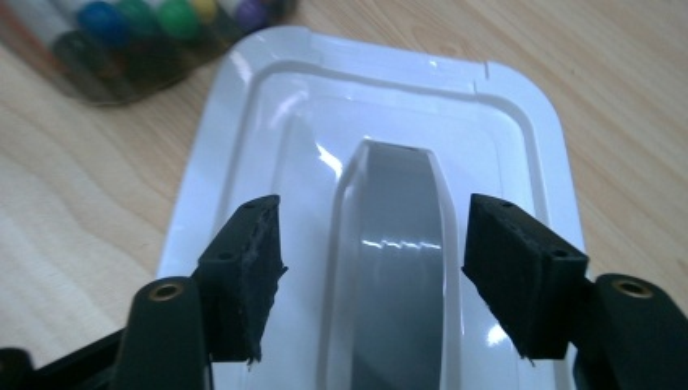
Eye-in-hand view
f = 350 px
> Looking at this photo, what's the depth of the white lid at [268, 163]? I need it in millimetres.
It's about 152 millimetres away.
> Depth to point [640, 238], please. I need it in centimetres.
That's 17.4 centimetres.
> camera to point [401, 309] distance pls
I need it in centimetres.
It's 10.0 centimetres away.
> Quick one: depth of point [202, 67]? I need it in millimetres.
Estimated at 168 millimetres.
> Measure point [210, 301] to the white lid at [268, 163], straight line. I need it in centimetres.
~9.1 centimetres
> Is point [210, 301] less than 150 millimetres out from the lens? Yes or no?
yes
